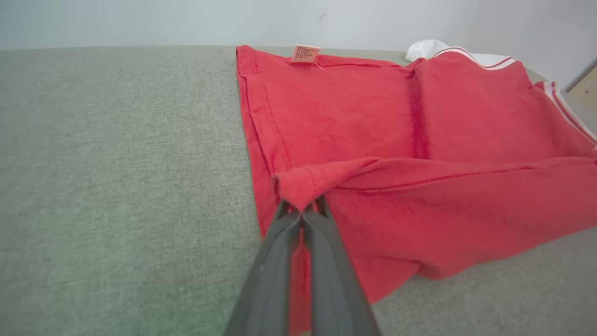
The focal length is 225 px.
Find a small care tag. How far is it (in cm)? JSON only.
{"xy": [305, 52], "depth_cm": 24.6}
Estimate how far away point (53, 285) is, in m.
0.094
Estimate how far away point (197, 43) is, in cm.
40.5
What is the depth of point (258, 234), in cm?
12.4
